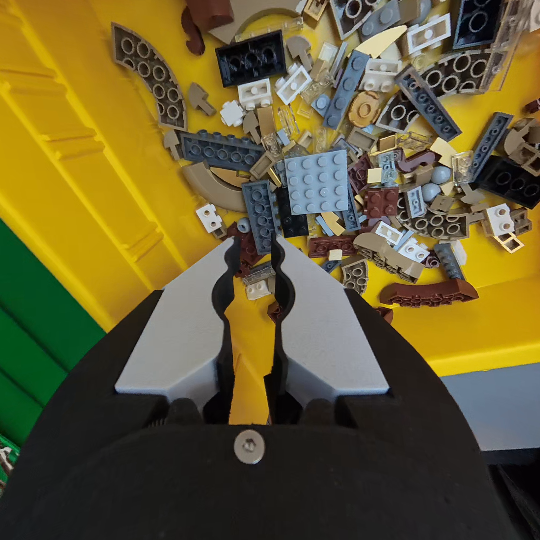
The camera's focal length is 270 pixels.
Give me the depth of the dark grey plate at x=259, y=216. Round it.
About 16 centimetres.

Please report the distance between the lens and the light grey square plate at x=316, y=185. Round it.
About 15 centimetres.

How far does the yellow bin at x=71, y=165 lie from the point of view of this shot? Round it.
About 10 centimetres.

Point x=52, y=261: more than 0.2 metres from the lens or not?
No.

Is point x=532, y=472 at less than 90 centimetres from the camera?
Yes.

